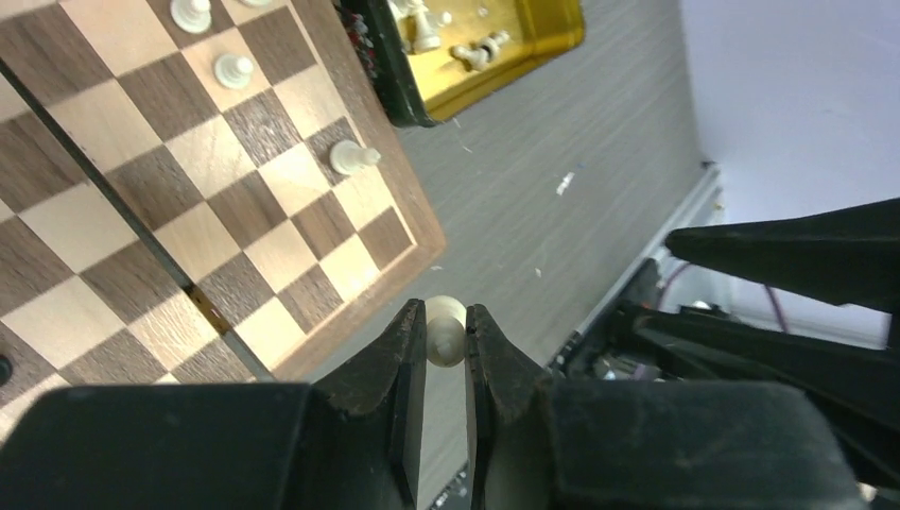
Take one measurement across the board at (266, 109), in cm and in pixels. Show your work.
Actual span ~ 14.2 cm
Endpoints: (132, 214), (349, 44)
Apparent span = sqrt((349 - 132)**2 + (214 - 44)**2) = 276 px
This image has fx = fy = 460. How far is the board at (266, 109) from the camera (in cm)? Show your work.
Distance = focal length * actual span / apparent span = 460 * 14.2 / 276 = 23.7 cm
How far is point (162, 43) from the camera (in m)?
0.202
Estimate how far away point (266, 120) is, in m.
0.235
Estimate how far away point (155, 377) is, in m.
0.220
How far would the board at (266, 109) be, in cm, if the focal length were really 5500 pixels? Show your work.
Distance = focal length * actual span / apparent span = 5500 * 14.2 / 276 = 283.0 cm
